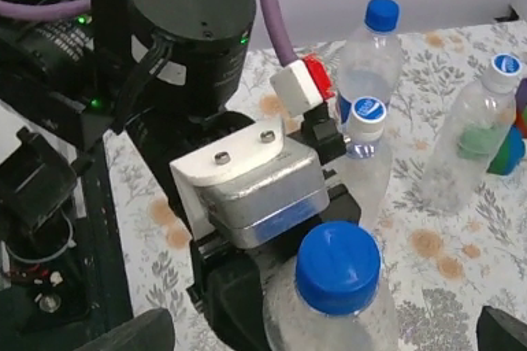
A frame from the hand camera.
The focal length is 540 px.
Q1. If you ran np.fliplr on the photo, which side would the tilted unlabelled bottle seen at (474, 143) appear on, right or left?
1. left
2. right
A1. 1

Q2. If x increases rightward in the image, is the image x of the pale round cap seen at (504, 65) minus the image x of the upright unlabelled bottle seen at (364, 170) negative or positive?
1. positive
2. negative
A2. 1

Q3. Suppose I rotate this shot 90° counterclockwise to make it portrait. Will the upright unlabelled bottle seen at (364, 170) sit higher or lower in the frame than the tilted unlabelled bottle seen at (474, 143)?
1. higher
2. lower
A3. 2

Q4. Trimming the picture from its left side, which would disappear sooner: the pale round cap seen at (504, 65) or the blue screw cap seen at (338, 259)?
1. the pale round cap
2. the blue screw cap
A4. 2

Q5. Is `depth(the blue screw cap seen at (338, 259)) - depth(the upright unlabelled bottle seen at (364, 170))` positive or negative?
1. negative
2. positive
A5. 1

